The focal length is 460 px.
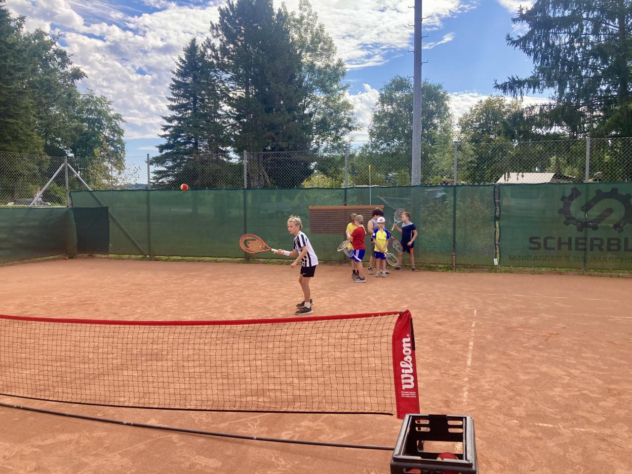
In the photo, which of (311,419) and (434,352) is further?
(434,352)

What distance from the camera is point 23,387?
4.49 m

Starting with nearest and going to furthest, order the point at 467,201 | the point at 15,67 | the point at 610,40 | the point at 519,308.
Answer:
the point at 519,308 < the point at 467,201 < the point at 610,40 < the point at 15,67

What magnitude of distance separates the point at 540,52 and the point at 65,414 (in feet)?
72.3

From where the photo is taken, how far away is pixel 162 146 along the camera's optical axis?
38875mm

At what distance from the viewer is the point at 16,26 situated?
38406 millimetres

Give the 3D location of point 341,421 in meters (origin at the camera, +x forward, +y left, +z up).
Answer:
(3.66, -0.20, -1.48)

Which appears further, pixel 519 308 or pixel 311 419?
pixel 519 308

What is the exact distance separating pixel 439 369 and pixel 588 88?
18820 mm

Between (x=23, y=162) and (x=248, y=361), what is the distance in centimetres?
1825

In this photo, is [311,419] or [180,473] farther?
[311,419]

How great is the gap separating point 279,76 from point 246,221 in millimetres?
24797

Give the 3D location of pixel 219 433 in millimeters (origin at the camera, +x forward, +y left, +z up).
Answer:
(3473, 729, -1493)

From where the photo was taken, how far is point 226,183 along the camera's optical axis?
30.8 metres

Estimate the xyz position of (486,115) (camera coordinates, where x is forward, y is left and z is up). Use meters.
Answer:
(48.72, -18.11, 12.96)

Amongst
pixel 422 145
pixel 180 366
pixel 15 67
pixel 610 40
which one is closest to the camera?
pixel 180 366

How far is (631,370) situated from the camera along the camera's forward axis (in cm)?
461

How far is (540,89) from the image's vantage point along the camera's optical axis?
65.0 ft

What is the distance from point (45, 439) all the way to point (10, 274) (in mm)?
9881

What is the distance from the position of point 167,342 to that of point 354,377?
8.28ft

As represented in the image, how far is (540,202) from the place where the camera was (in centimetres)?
1088

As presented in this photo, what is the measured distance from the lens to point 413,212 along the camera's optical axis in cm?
1186

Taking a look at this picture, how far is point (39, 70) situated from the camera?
151 feet
